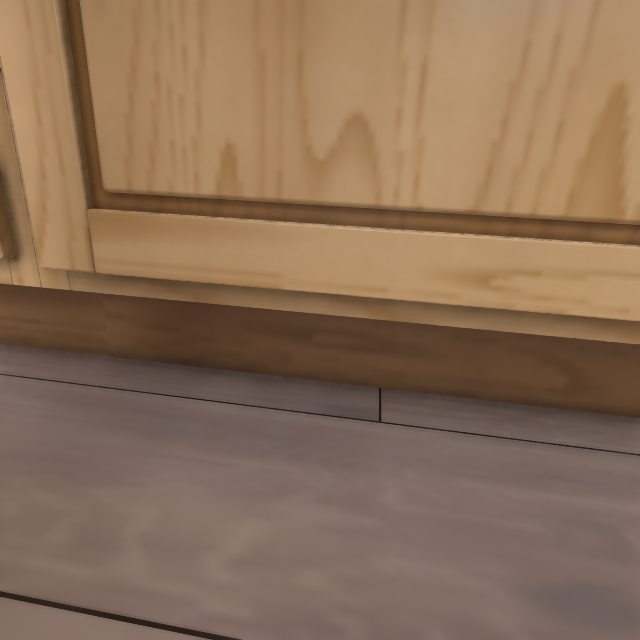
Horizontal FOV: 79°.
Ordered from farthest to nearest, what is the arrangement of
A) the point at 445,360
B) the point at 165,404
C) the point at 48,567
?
the point at 445,360, the point at 165,404, the point at 48,567

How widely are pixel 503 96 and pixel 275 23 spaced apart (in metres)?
0.146

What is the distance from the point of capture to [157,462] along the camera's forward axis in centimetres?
28.6

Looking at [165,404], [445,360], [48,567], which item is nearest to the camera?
[48,567]

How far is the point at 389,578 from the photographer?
210mm

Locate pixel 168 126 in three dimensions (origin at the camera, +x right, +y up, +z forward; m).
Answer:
(-0.105, 0.133, 0.269)

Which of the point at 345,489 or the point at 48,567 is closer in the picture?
the point at 48,567

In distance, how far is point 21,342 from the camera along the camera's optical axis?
0.458m

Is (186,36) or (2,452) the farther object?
(2,452)

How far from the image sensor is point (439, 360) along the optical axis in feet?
1.282

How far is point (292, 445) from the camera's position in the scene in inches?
12.30

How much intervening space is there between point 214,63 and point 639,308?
32.4 centimetres

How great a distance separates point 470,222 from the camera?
0.267 metres

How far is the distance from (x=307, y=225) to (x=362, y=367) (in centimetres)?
18.2

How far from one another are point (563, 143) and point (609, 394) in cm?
26.2

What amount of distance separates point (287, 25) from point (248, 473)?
0.971 ft

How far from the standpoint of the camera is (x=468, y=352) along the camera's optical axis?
1.259ft

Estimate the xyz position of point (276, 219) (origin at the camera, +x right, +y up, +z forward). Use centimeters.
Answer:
(-3.2, 7.4, 28.5)

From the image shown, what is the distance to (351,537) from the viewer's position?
0.767 ft

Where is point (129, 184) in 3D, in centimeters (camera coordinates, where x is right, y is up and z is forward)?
(-14.0, 9.9, 28.6)

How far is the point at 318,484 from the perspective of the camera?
273mm

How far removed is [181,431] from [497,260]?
0.906 feet
